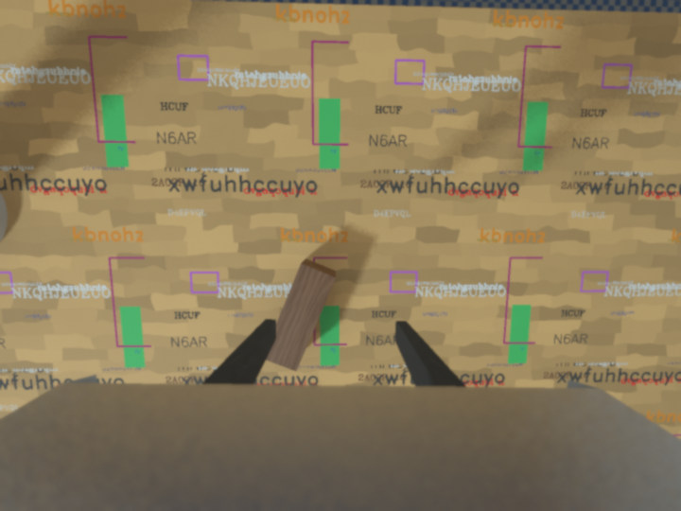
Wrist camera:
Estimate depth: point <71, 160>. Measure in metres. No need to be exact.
Estimated at 0.23 m.
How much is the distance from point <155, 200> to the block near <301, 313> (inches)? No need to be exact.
It's about 7 in.
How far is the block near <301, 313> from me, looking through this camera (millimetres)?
It's roughly 214 mm from the lens.
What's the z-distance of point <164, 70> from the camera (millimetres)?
Estimated at 224 mm.
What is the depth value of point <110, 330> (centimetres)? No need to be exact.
Maybe 25 cm.
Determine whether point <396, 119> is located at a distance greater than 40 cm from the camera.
no
